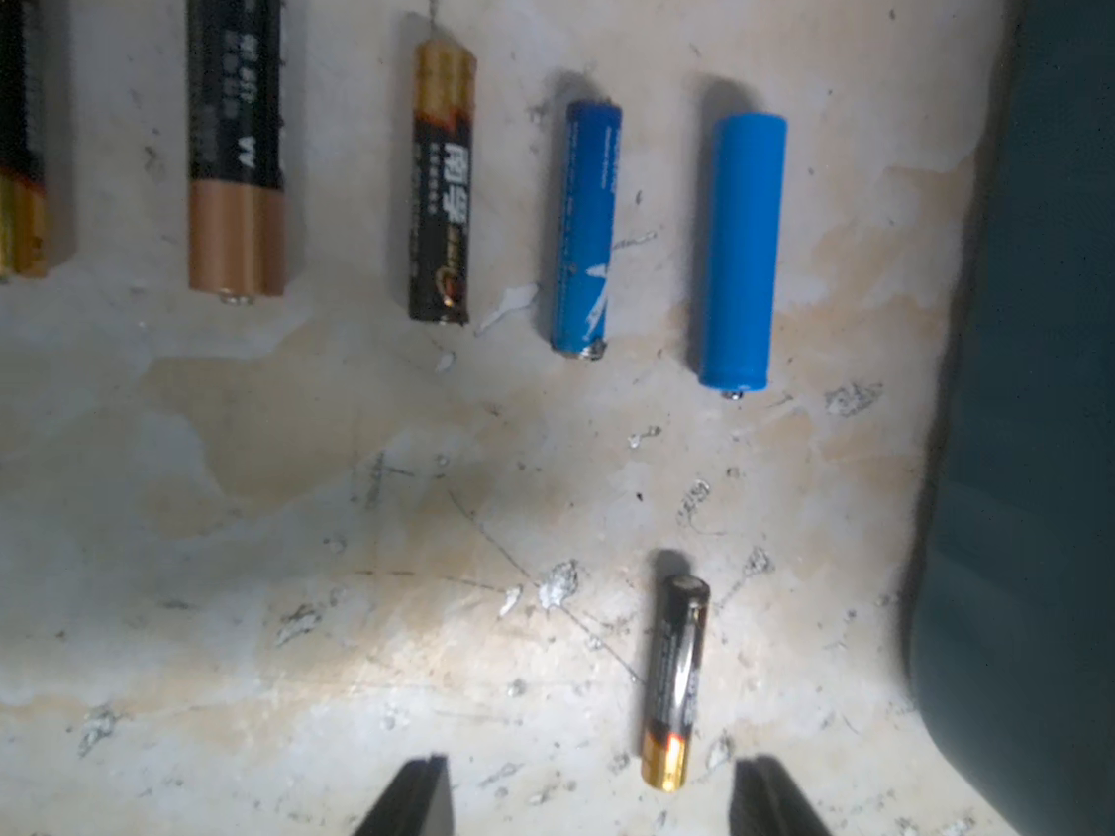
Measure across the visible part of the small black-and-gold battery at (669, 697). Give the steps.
Real span ≈ 4.5 cm
Endpoints: (658, 790), (685, 572)
Span in pixels = √((685 − 658)² + (790 − 572)²) = 220 px
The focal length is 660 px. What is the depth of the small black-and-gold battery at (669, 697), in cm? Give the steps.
Distance = focal length × real span / span in pixels = 660 × 4.5 / 220 = 13.5 cm
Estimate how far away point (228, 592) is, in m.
0.122
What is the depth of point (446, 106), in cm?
11.0
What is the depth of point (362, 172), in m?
0.117
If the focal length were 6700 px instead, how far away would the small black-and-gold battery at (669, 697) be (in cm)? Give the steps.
Distance = focal length × real span / span in pixels = 6700 × 4.5 / 220 = 137.0 cm
